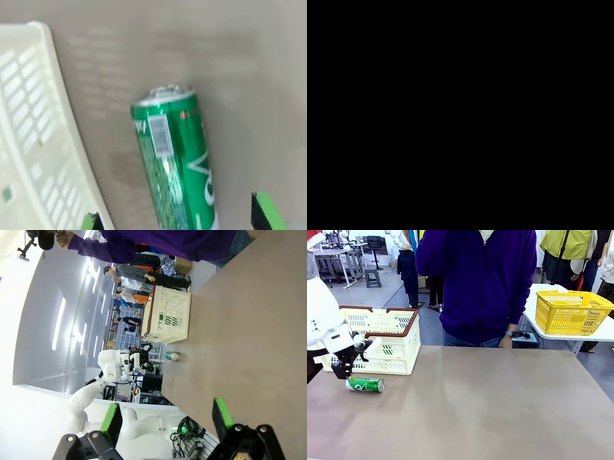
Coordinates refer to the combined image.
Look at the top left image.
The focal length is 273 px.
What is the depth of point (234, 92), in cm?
21.3
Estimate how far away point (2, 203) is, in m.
0.131
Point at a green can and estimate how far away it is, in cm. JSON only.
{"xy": [174, 171], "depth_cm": 19.0}
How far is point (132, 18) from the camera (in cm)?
20.6
